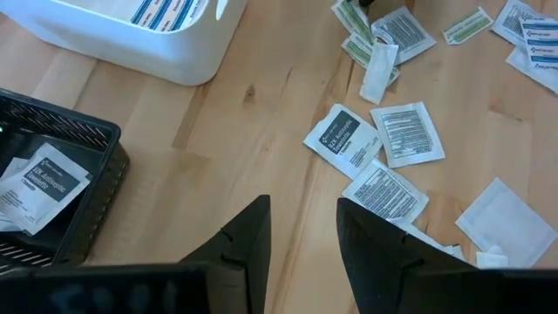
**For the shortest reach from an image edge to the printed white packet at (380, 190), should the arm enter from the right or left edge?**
right

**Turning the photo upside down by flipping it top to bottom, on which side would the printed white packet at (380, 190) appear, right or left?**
right

